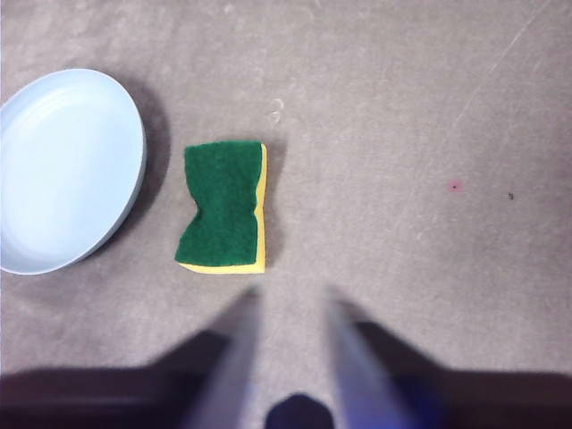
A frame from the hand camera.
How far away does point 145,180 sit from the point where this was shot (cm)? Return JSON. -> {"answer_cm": 37.2}
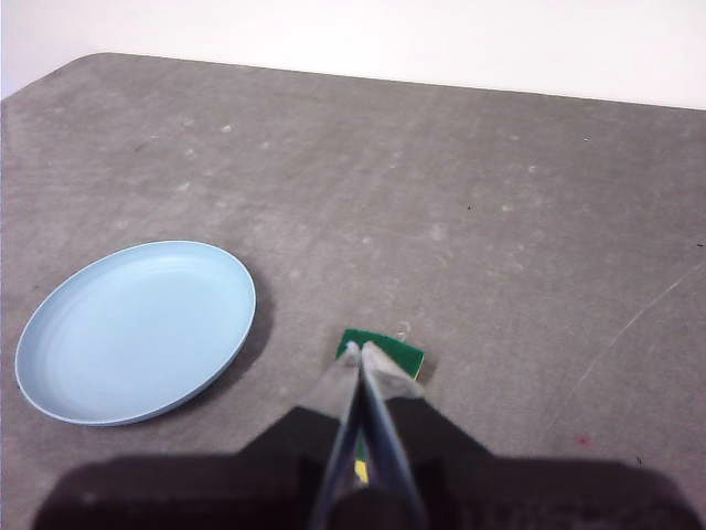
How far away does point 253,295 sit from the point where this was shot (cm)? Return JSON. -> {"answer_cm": 44.3}
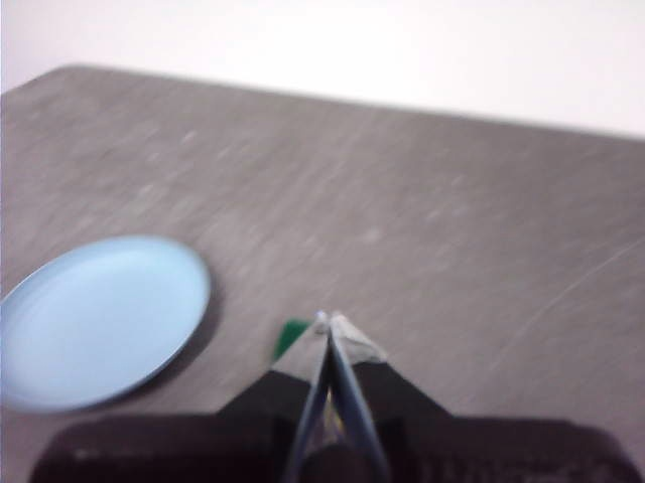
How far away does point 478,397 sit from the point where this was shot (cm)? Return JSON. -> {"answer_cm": 38.3}
